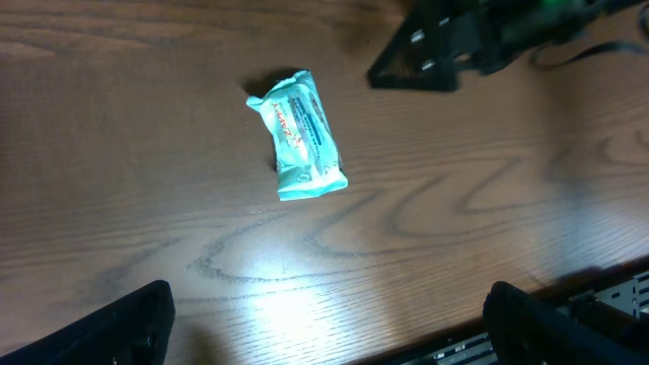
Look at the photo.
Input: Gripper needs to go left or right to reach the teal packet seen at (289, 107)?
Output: left
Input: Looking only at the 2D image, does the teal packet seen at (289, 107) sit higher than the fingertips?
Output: yes
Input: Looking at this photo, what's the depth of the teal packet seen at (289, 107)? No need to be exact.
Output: 0.30 m
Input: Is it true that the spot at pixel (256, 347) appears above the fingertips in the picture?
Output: no
